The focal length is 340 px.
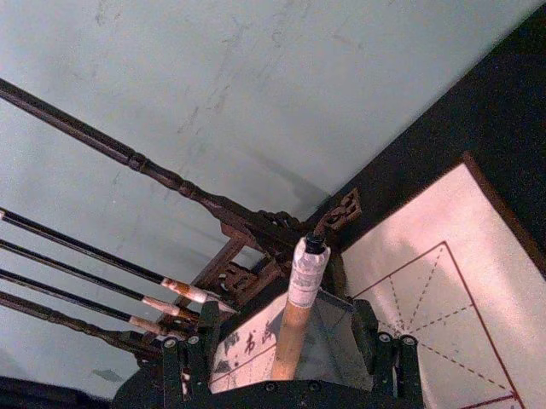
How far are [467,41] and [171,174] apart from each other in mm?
274

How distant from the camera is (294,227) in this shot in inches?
12.29

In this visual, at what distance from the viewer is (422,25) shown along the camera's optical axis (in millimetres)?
282

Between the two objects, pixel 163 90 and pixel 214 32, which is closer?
pixel 214 32

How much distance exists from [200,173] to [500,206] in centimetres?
29.4

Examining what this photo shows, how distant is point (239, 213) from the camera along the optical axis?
27.1 cm

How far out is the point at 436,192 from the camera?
0.858ft

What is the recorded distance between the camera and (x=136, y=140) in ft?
1.19

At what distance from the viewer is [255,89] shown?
323mm

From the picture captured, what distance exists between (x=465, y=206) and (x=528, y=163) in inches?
1.77

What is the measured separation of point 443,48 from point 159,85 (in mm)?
262

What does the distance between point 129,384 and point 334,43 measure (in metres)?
0.84

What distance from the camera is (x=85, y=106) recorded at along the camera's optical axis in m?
0.34

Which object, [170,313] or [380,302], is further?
[170,313]

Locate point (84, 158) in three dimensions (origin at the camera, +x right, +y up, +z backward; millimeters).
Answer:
(-214, 53, -382)

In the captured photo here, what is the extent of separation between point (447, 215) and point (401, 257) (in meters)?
0.05

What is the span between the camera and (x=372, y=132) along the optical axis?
13.79 inches

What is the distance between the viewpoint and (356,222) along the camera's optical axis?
0.33 meters

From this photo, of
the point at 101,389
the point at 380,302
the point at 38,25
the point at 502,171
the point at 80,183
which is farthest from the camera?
the point at 101,389

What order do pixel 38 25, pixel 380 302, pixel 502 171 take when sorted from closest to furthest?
pixel 502 171 < pixel 380 302 < pixel 38 25

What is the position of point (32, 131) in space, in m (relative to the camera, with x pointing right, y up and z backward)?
(-0.257, 0.079, -0.359)

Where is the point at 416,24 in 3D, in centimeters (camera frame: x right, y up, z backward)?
(12.3, 15.3, -28.1)
